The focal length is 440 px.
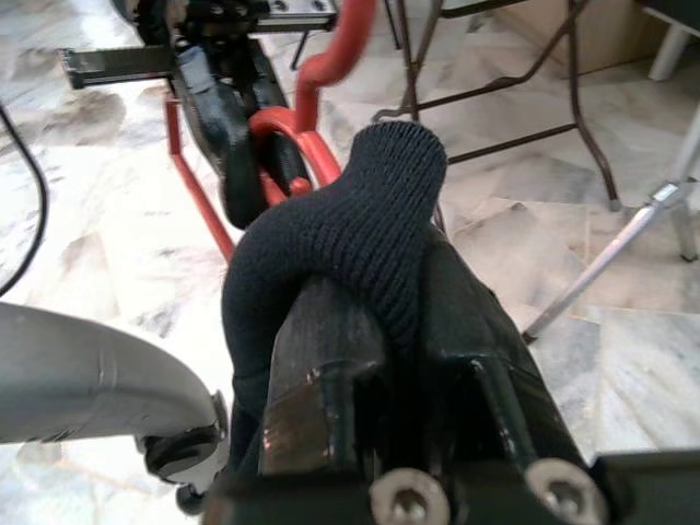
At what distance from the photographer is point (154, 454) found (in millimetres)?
413

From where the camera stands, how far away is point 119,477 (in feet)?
2.75

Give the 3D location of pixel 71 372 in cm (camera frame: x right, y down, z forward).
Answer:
(-18.6, 7.8, 29.1)

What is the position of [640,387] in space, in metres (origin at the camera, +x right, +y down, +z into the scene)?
(0.558, 0.253, 0.841)

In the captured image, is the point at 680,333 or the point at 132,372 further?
the point at 680,333

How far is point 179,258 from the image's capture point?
45.67 inches

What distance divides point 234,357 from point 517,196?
1.20 m

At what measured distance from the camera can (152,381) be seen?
352 millimetres

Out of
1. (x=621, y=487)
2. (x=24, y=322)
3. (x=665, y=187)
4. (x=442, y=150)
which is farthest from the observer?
(x=665, y=187)

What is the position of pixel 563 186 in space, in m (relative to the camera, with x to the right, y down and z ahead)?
(0.577, -0.188, 1.185)

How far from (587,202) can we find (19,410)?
1.22m

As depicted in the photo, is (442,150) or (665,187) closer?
(442,150)

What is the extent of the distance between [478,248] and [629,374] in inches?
16.08

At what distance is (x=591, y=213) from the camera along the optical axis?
1.11 meters

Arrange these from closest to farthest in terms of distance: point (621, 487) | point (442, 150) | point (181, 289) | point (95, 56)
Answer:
point (621, 487) < point (442, 150) < point (95, 56) < point (181, 289)

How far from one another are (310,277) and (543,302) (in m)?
1.00

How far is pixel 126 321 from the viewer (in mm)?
1053

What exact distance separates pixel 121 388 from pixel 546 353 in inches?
32.23

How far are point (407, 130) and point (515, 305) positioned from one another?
974 millimetres

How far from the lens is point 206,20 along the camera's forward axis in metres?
0.17

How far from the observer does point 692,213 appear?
109.1 cm

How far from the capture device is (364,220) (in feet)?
0.21

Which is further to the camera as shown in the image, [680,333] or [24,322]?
[680,333]
